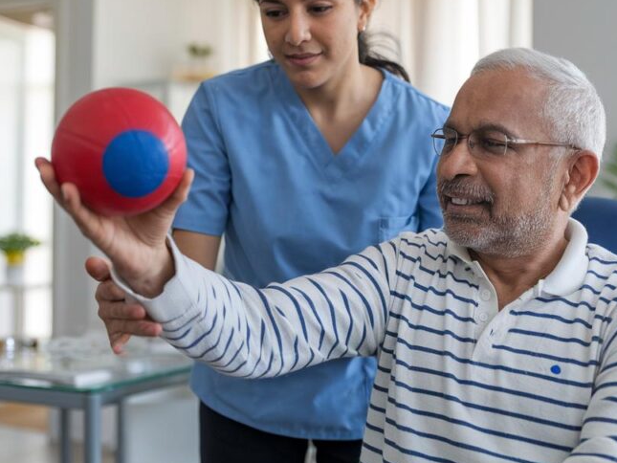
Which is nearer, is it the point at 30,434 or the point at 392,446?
the point at 392,446

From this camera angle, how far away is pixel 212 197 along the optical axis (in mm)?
1495

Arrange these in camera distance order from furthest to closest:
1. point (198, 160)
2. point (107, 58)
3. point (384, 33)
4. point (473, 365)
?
point (107, 58) > point (384, 33) > point (198, 160) > point (473, 365)

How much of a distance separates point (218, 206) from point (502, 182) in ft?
1.63

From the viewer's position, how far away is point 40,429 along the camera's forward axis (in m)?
5.30

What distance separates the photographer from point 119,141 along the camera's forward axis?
91cm

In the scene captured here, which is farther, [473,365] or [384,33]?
[384,33]

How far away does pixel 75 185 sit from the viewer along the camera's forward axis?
91 centimetres

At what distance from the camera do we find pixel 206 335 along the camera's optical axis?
1110 mm

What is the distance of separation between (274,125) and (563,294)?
1.88 feet

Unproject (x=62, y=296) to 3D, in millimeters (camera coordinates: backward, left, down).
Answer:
(-5006, 1312, 344)

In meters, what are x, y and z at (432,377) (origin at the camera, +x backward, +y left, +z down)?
(-1.22, -0.17, 0.20)

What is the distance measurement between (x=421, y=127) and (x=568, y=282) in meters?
0.45

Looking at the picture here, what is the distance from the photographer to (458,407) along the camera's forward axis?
1175 millimetres

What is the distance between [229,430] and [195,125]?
1.66ft

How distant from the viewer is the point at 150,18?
501 centimetres

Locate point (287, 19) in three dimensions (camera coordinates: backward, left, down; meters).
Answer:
(-1.40, 0.03, -0.32)

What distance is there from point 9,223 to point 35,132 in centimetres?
68

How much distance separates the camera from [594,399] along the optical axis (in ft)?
3.49

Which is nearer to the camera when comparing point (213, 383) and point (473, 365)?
point (473, 365)

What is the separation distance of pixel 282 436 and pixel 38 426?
13.8 ft

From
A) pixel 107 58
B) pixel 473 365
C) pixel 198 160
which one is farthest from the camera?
pixel 107 58

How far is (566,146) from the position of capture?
1.23 meters
